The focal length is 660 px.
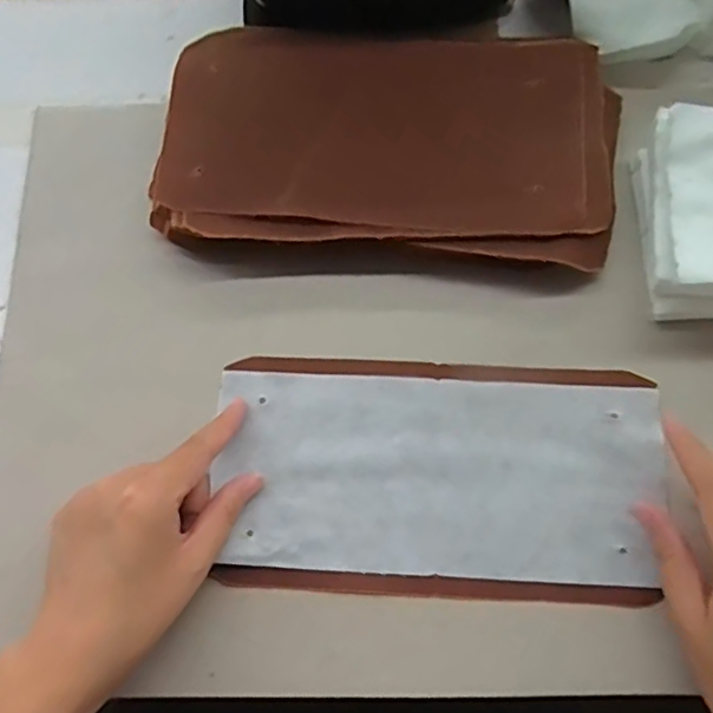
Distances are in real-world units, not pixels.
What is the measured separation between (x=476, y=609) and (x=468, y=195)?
9.29 inches

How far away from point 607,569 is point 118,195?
1.198ft

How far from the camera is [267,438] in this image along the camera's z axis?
383 mm

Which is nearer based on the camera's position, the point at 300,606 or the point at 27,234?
the point at 300,606

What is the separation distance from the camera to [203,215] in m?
0.395

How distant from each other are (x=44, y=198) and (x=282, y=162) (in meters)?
0.159

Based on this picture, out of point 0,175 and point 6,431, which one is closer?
point 6,431

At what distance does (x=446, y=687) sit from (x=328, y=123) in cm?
32.9

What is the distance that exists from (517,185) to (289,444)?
20.3 cm

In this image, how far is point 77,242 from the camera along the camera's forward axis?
0.416 meters

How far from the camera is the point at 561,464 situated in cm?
37.7

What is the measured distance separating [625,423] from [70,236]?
1.164 ft

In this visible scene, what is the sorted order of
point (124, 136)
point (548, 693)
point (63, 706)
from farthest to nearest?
point (124, 136)
point (548, 693)
point (63, 706)

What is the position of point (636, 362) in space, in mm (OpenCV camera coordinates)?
(168, 4, 397)

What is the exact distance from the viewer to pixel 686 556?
0.324 m

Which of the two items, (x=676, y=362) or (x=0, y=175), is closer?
(x=676, y=362)

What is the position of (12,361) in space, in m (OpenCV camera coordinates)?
(-0.208, 0.003, 0.402)

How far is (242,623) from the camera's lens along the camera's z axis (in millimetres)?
355

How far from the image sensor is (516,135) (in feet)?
1.325

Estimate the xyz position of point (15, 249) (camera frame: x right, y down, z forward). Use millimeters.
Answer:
(-216, -68, 421)

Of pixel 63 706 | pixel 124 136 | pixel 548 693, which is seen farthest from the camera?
pixel 124 136

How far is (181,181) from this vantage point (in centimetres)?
40.3

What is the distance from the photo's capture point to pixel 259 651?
352 millimetres
